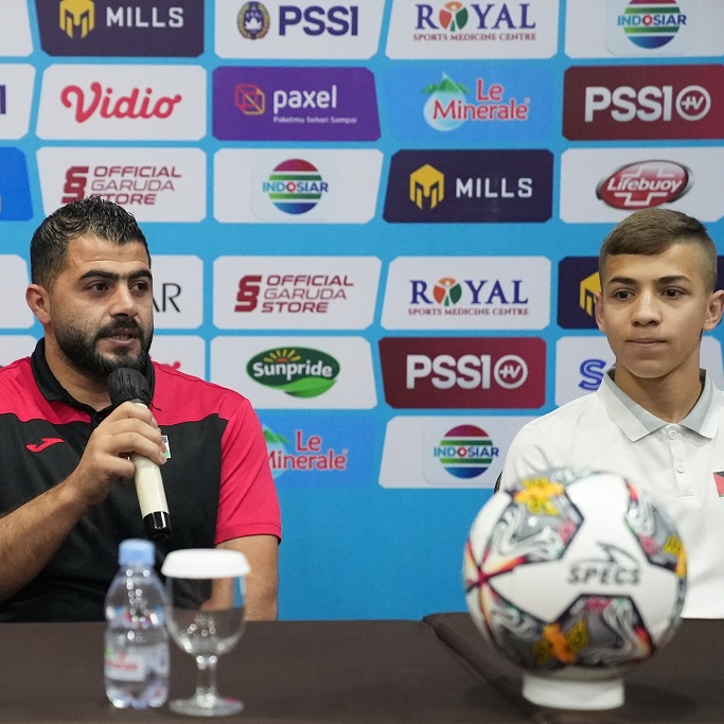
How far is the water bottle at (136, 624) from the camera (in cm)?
210.8
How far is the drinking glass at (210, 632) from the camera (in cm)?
208.6
